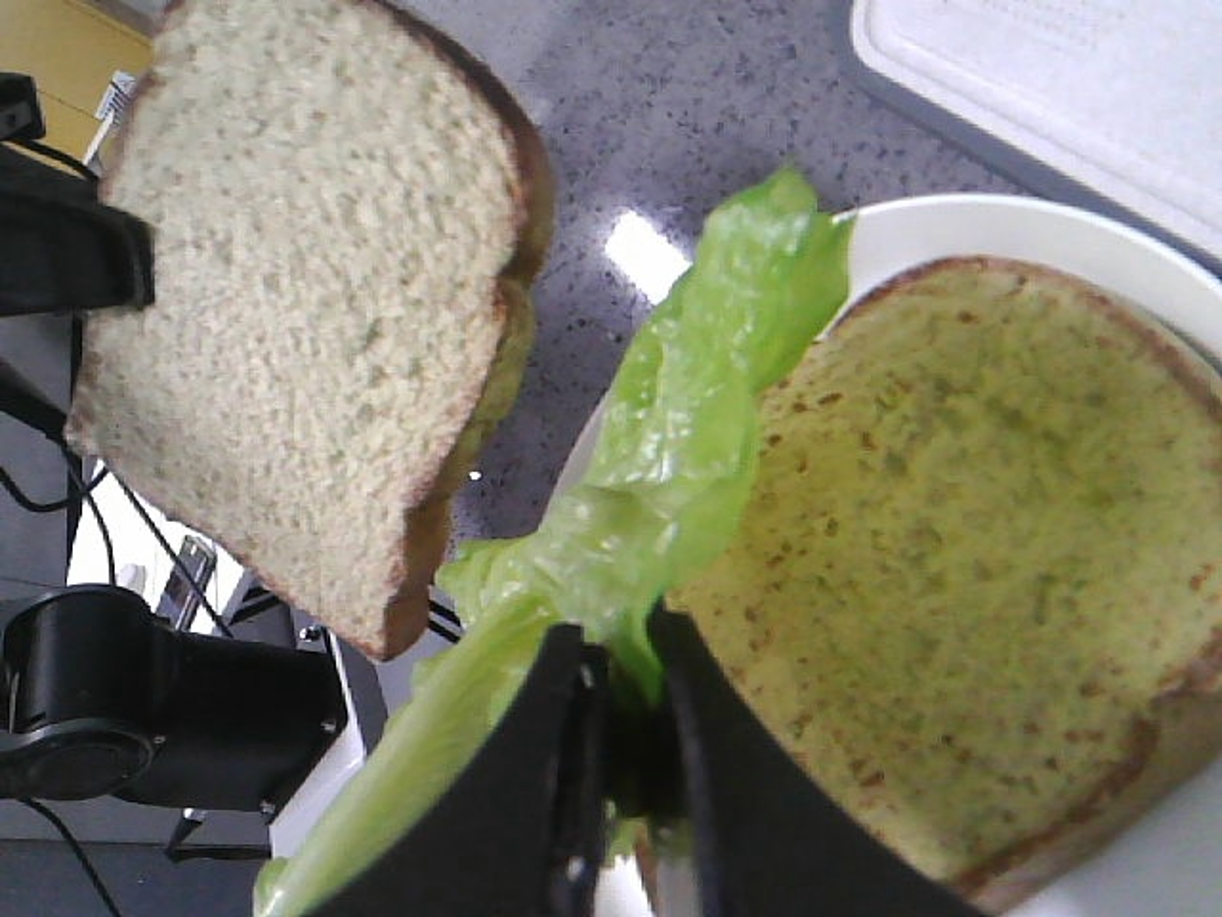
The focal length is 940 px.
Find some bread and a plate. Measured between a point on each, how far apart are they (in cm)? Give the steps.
Bread: pixel (337, 180), depth ~ 20.2 cm
Plate: pixel (1159, 868), depth ~ 14.5 cm
Difference in the image plane ~ 18.7 cm
Depth difference = 20.2 - 14.5 = 5.7 cm
Total distance = sqrt(difference in the image plane**2 + depth difference**2) = sqrt(18.7**2 + 5.7**2) = 19.5 cm
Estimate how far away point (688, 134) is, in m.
0.300
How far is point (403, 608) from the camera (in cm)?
22.9
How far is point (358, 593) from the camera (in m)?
0.227
